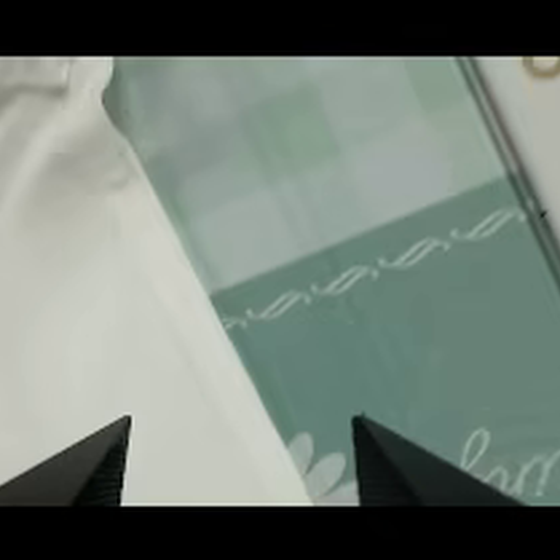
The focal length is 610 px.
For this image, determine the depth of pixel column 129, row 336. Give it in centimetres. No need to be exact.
about 33 cm
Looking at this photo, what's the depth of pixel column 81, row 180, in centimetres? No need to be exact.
about 33 cm
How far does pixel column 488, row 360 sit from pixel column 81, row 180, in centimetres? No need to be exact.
about 23 cm
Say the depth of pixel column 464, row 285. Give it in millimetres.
about 305 mm
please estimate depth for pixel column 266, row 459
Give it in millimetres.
about 321 mm
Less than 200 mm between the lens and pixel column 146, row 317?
no
